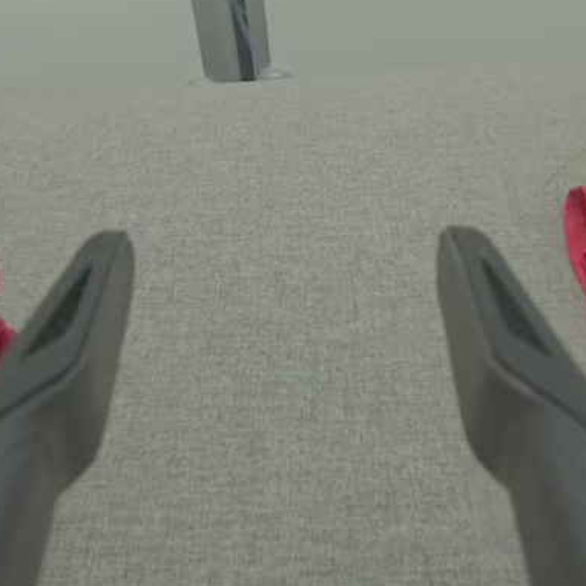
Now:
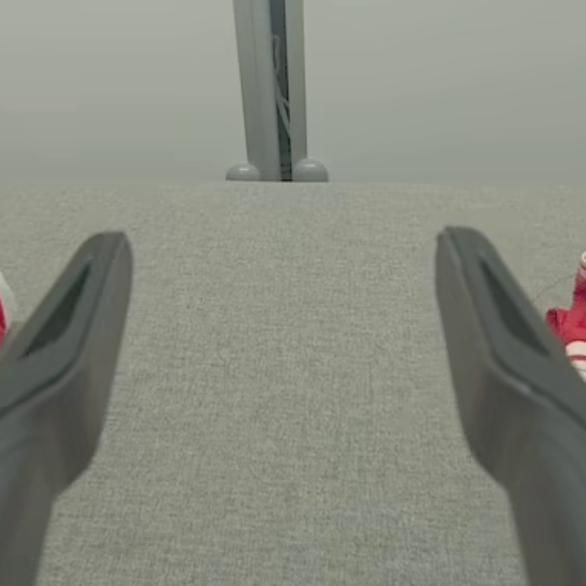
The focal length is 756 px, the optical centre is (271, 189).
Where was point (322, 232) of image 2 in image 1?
[286, 126]
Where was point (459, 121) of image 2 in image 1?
[436, 13]
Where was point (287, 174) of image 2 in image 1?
[247, 80]
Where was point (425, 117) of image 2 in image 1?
[398, 10]
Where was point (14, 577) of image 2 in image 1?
on the gripper
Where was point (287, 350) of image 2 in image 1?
[247, 264]
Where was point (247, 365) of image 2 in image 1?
[196, 286]
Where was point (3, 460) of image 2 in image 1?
on the gripper
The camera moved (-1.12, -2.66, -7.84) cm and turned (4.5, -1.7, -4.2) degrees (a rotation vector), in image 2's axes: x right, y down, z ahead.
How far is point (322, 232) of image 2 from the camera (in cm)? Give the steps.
Match in image 1: (286, 126)
Lens distortion: small
With the camera's turn undone = (286, 126) rotated by (-4.5, 1.7, 4.2) degrees = (311, 188)
Disparity in y = 188 − 232 = -44 px
Pixels from centre = 188 − 189 = -1 px
Depth = (focal length × move down − pixels from centre × move ahead) / disparity = (756 × (-2.66) − (-1) × (-7.84)) / (-44) = (-2010.96 − 7.84) / (-44) = -2018.8 / (-44) = 45.9 cm
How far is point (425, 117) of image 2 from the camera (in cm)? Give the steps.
Match in image 1: (398, 10)
Lens distortion: small
With the camera's turn undone = (398, 10) rotated by (-4.5, 1.7, 4.2) degrees = (430, 81)
Disparity in y = 81 − 117 = -36 px
Pixels from centre = 81 − 189 = -108 px
Depth = (focal length × move down − pixels from centre × move ahead) / disparity = (756 × (-2.66) − (-108) × (-7.84)) / (-36) = (-2010.96 − 846.72) / (-36) = -2857.68 / (-36) = 79.4 cm
